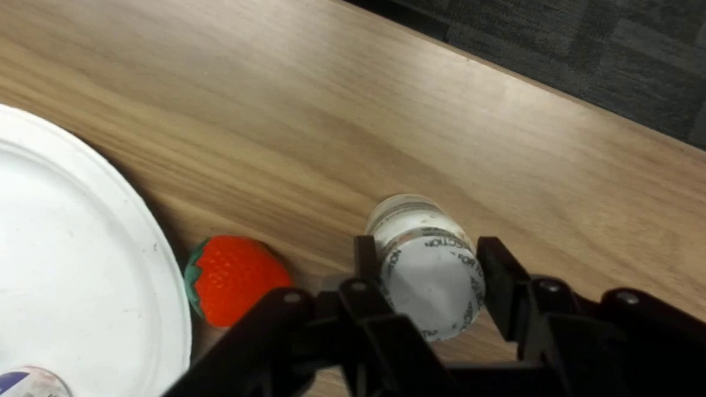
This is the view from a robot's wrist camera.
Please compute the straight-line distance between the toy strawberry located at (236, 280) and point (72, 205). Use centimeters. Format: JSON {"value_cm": 10.4}
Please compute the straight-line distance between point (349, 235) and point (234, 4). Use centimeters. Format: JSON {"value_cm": 13.1}
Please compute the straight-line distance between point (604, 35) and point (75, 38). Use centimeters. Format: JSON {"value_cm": 141.1}
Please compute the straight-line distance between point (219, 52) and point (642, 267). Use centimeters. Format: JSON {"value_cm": 25.5}
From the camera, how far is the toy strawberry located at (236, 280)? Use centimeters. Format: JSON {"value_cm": 19.8}
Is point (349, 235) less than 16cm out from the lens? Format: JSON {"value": false}
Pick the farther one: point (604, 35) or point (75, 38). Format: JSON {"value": "point (604, 35)"}
